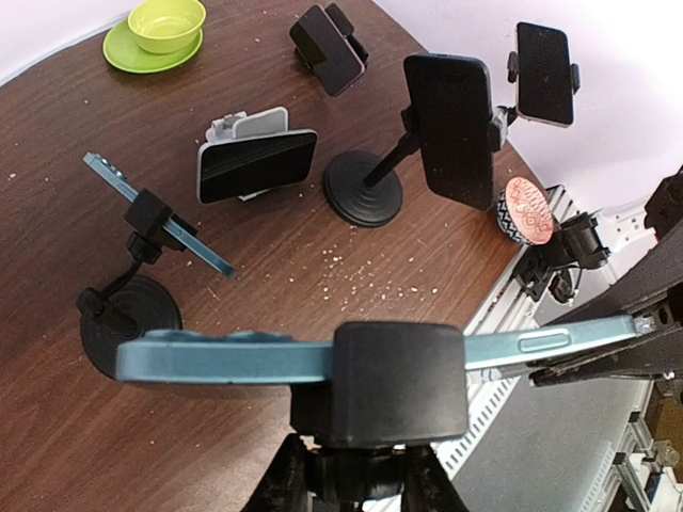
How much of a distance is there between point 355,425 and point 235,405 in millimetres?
334

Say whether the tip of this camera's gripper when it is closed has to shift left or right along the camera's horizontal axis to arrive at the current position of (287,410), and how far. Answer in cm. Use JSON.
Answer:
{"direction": "left", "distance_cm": 7.0}

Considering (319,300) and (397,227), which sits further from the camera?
(397,227)

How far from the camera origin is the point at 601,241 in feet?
1.455

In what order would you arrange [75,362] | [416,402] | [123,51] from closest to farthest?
[416,402], [75,362], [123,51]

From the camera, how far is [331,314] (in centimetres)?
41.3

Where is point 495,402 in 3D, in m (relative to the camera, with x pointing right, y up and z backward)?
(0.208, -0.196, -0.465)

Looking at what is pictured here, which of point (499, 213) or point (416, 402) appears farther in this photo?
point (499, 213)

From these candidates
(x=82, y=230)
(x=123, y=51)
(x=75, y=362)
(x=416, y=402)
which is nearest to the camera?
(x=416, y=402)

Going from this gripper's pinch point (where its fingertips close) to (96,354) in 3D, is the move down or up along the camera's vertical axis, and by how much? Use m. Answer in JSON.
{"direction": "down", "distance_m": 0.034}

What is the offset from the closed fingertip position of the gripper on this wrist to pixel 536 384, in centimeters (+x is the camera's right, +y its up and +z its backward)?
(6.4, 1.2, -1.7)

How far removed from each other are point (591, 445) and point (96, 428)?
785mm

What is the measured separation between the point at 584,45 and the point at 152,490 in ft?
2.979

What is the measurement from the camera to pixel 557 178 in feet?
2.263

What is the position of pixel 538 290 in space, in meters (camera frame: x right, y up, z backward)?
(0.315, -0.041, -0.550)

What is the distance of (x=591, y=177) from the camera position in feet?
2.074

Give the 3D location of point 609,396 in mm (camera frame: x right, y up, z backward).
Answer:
(537, -270, -581)

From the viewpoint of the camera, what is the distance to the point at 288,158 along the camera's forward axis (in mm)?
395

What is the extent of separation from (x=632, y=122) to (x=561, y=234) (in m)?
0.286

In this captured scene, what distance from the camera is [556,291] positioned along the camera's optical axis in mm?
576

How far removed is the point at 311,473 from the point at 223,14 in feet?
2.155

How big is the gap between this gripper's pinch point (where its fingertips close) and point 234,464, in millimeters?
303

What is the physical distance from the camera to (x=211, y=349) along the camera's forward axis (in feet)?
0.201

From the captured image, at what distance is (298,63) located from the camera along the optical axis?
0.503 meters

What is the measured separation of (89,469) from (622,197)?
0.984m

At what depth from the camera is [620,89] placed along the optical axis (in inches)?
18.66

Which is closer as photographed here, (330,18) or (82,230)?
(82,230)
